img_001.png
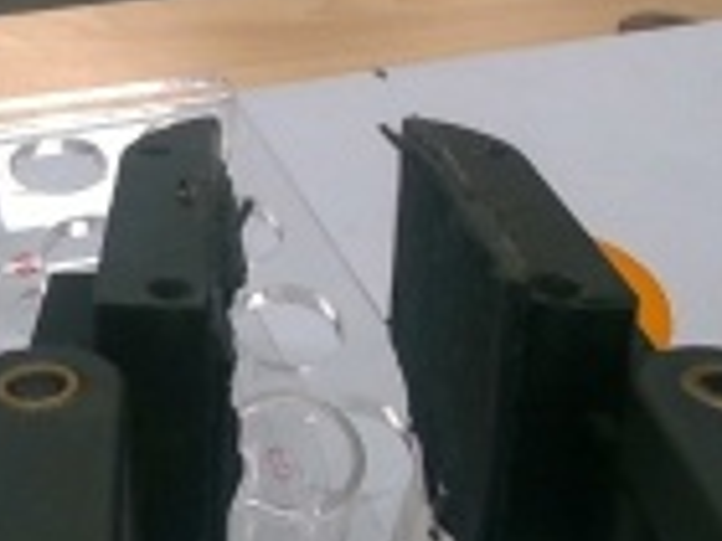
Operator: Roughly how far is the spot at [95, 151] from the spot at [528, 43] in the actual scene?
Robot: about 27.7 cm
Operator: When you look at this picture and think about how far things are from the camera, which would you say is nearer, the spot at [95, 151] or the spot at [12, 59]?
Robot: the spot at [95, 151]
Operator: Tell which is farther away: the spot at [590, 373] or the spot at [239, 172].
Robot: the spot at [239, 172]
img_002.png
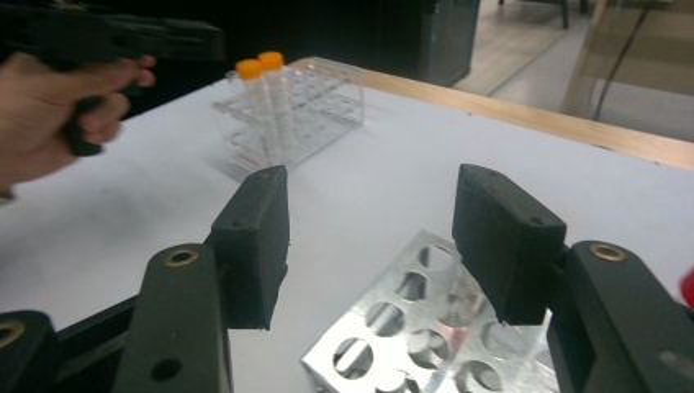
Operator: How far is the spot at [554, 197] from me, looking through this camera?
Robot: about 33.2 cm
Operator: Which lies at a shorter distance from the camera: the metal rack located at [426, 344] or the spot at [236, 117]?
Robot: the metal rack located at [426, 344]
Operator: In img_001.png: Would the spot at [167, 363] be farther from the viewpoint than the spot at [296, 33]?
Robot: no
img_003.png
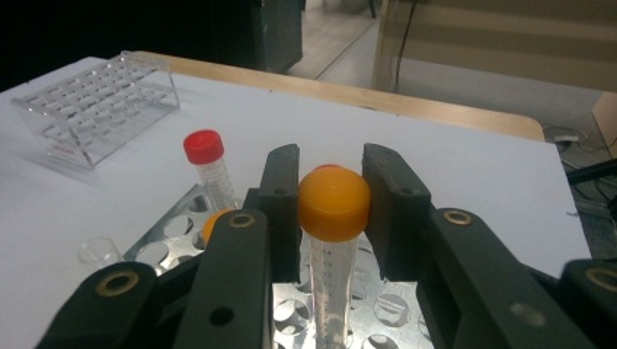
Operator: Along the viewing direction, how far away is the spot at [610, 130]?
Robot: about 151.4 cm
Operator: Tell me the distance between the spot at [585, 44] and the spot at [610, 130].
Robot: about 59.7 cm
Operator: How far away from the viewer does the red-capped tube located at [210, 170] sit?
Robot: about 18.1 cm
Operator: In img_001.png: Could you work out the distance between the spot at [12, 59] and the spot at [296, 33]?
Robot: about 10.8 cm
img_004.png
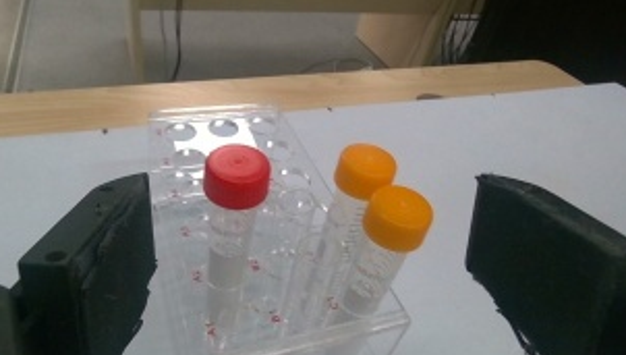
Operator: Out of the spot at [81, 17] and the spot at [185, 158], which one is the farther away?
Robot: the spot at [81, 17]
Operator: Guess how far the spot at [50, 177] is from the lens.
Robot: about 29.2 cm
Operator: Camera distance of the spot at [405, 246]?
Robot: about 14.6 cm
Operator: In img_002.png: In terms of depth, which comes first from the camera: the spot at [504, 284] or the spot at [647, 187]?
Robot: the spot at [504, 284]
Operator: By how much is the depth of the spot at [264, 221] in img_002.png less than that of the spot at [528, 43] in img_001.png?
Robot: 36.6 cm
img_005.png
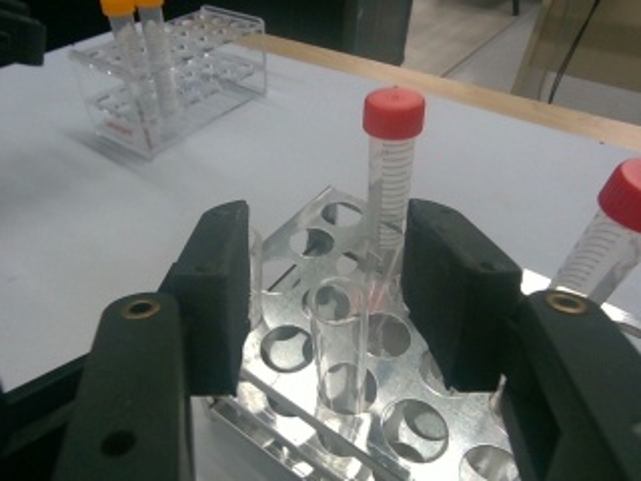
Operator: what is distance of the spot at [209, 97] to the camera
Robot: about 40.7 cm
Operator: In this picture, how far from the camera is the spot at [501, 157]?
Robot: about 37.7 cm
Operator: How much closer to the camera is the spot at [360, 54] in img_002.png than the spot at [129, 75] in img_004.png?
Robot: 26.4 cm
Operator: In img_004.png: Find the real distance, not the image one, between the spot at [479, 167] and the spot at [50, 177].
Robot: about 33.7 cm
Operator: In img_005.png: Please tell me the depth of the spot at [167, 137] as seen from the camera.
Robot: about 36.7 cm
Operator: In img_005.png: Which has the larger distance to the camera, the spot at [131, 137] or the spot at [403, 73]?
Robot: the spot at [403, 73]
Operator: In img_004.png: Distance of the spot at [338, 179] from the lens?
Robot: about 16.5 cm
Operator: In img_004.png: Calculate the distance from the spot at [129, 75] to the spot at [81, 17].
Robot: about 63.5 cm
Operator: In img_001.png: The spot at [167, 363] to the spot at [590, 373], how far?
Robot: about 2.8 cm
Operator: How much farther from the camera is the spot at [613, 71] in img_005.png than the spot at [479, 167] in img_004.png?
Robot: 91.8 cm
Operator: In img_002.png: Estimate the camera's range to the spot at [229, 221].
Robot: about 7.4 cm
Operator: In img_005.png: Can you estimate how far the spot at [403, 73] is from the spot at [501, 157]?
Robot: about 22.8 cm
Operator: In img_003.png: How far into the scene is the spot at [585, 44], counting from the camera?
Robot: about 118.2 cm
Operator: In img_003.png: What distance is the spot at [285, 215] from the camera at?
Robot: about 7.7 cm
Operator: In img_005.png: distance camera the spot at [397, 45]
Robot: about 202.2 cm
